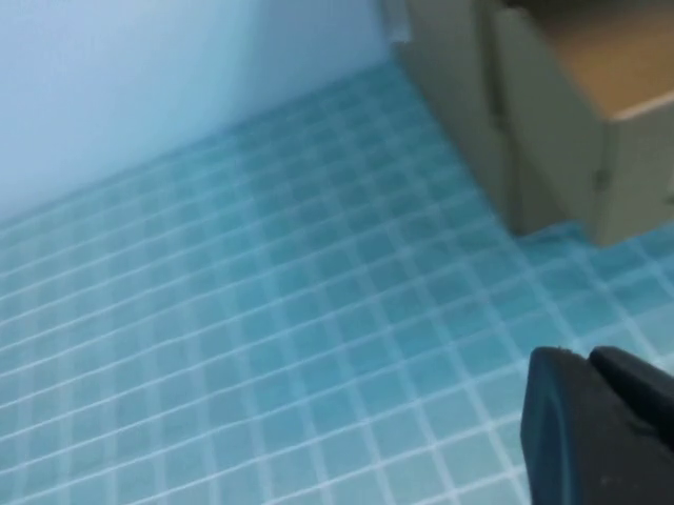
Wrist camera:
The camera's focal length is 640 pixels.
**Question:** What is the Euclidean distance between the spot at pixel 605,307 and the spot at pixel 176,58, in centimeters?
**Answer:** Roughly 51.5 centimeters.

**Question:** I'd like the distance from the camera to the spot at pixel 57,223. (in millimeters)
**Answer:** Roughly 797 millimeters.

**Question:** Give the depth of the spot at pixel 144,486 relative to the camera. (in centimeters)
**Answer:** Roughly 54.6 centimeters.

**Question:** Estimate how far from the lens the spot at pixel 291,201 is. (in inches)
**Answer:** Roughly 27.9 inches.

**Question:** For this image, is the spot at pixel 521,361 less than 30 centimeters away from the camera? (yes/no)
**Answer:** No.

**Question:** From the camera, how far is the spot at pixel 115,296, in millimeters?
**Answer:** Roughly 694 millimeters.

